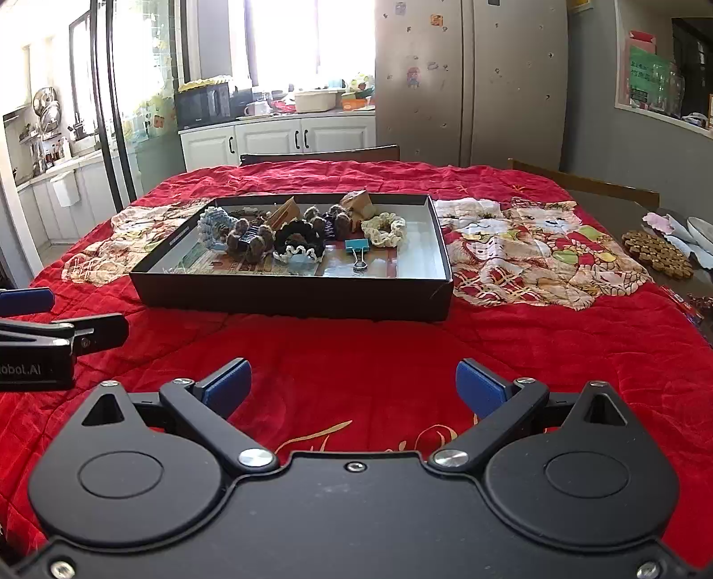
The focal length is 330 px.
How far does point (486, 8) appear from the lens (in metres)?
0.98

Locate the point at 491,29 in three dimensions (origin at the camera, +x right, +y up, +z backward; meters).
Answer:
(0.599, 1.136, -1.040)

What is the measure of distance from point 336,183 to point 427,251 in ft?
1.01

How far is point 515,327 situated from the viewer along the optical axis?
0.879ft

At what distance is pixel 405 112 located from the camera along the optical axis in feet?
4.43

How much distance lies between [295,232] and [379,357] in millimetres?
195

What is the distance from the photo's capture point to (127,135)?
1.56m

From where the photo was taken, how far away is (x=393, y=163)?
696 mm

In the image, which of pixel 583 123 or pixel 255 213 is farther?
pixel 583 123

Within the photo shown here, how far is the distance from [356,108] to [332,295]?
187.9 cm

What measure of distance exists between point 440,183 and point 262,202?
0.33 m

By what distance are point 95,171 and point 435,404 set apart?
9.449ft

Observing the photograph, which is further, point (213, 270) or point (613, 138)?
point (613, 138)

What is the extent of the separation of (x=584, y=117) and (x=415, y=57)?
826mm

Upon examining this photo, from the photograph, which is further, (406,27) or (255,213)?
(406,27)

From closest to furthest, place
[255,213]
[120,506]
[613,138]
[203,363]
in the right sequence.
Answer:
1. [120,506]
2. [203,363]
3. [255,213]
4. [613,138]

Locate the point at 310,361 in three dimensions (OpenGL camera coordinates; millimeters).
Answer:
(-35, -55, -251)

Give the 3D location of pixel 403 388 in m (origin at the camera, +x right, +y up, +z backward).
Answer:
(0.033, -0.070, -0.226)

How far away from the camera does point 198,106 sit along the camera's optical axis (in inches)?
70.51

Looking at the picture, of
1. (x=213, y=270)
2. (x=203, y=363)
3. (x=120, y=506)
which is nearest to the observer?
(x=120, y=506)

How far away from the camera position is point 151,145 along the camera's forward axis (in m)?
1.79

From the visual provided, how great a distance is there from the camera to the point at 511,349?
0.811 ft

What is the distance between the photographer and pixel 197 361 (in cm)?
25.1
